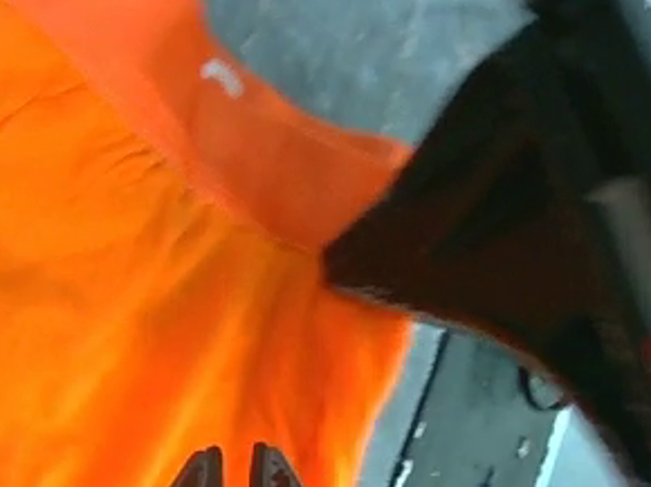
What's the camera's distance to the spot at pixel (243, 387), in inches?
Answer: approx. 8.8in
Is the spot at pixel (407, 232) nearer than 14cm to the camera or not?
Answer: no
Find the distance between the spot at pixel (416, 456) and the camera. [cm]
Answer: approx. 32.4cm
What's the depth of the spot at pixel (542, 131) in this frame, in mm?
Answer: approx. 168mm
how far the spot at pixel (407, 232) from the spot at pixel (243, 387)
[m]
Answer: approx. 0.057m
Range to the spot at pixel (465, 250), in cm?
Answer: approx. 19.6cm
